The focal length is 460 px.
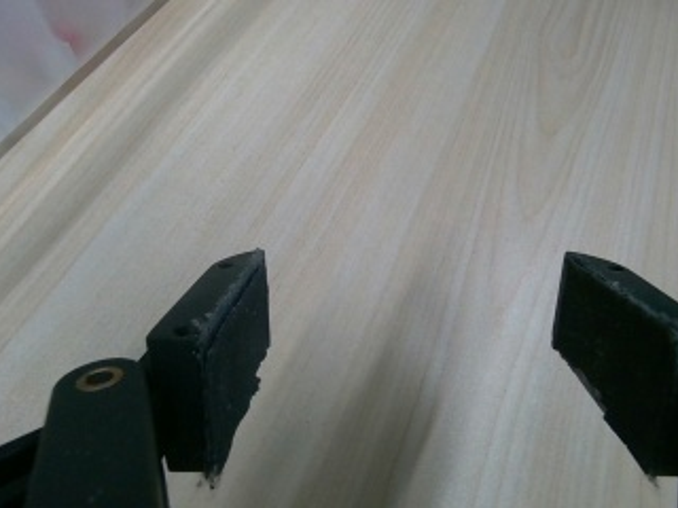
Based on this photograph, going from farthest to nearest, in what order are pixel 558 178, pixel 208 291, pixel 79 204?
pixel 558 178
pixel 79 204
pixel 208 291

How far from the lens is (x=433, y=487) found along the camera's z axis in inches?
4.88

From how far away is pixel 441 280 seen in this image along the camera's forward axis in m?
0.149

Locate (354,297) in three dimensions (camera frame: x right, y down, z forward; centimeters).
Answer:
(0.5, 1.3, 14.3)

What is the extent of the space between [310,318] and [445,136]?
8.9 centimetres

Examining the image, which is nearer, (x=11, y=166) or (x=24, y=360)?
(x=24, y=360)

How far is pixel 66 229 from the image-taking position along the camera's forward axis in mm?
139

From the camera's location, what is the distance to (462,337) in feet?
0.467

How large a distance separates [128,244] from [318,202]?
59mm

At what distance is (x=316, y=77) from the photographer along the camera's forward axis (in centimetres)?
17.6

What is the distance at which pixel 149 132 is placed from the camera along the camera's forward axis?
15.6 cm

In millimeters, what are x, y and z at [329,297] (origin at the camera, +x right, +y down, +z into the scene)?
(-3, 13, 142)

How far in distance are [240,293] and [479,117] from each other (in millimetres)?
138

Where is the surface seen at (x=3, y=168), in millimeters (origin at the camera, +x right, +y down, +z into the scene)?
(-99, -26, 144)

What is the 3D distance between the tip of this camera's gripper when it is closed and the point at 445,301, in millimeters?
39

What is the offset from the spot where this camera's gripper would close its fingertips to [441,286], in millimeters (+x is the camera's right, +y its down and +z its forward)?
(16, 3, 36)

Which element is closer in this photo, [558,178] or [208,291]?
[208,291]

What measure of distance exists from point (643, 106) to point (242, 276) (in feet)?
0.674

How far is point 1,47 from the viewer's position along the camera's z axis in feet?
0.404

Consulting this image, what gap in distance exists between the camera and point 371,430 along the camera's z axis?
12.8 cm

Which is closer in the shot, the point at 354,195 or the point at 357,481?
the point at 357,481

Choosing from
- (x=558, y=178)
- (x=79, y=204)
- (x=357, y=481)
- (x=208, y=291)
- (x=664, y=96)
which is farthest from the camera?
(x=664, y=96)

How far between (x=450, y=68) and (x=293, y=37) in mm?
65

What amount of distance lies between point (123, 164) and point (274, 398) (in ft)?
0.286

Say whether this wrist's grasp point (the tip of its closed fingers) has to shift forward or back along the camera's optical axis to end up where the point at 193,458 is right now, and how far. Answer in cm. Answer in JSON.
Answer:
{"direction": "back", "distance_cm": 4.3}

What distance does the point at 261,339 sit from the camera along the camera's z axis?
8.9cm

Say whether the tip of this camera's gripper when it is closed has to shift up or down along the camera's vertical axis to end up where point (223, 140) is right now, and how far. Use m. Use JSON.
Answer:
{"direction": "up", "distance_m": 0.046}
